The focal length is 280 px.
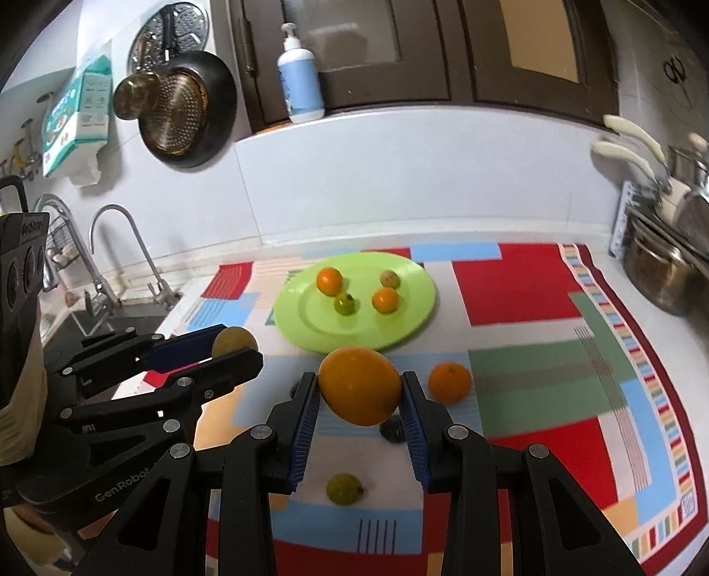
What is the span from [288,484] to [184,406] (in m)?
0.055

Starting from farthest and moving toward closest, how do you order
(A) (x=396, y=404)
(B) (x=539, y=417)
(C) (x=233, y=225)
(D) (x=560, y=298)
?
(C) (x=233, y=225), (D) (x=560, y=298), (B) (x=539, y=417), (A) (x=396, y=404)

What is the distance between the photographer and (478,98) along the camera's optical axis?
36.7 cm

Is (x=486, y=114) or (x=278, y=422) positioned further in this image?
(x=486, y=114)

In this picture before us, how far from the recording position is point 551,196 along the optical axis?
0.386 metres

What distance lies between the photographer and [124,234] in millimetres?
525

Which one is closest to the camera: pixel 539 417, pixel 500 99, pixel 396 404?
pixel 396 404

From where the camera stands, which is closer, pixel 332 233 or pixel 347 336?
pixel 347 336

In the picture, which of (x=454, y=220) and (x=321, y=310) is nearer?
(x=321, y=310)

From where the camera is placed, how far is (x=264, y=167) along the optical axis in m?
0.425

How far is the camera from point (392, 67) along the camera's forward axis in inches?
14.18

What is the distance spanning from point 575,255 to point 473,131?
0.284 m

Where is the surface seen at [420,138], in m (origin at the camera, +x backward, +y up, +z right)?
(-0.375, 0.229, 0.099)

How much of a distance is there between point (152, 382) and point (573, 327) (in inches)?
22.53

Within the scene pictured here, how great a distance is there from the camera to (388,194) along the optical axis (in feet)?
1.429

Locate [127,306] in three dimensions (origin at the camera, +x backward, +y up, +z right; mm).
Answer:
(-550, -38, -592)

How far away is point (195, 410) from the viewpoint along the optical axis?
9.1 cm

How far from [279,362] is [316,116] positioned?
372 millimetres

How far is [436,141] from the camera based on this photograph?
37.3 cm

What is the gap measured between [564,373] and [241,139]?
576mm

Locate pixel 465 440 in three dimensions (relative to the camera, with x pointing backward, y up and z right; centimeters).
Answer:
(-6.7, -4.3, 3.2)

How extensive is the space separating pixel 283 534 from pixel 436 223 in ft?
1.544

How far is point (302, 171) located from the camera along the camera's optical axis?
1.396ft
